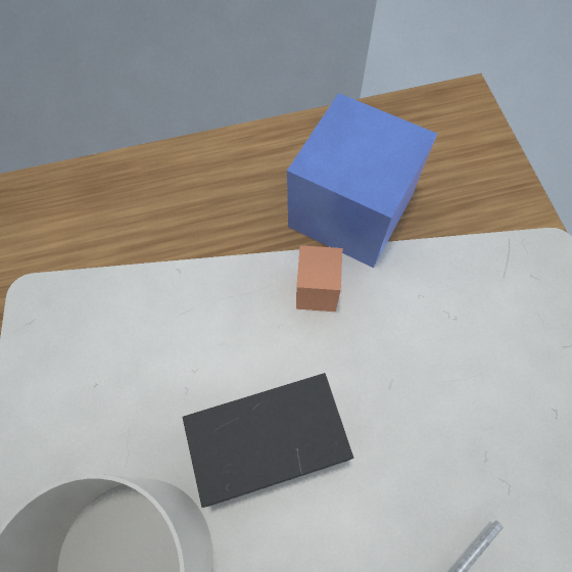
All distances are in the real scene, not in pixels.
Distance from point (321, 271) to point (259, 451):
0.09 meters
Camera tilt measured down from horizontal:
67 degrees
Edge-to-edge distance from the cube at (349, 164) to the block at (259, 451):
0.07 meters
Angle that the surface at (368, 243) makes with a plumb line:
0 degrees
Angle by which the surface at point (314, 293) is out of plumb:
1 degree
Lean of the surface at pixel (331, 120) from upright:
90 degrees
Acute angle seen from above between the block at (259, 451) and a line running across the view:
17 degrees
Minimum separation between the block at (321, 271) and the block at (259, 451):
0.04 meters
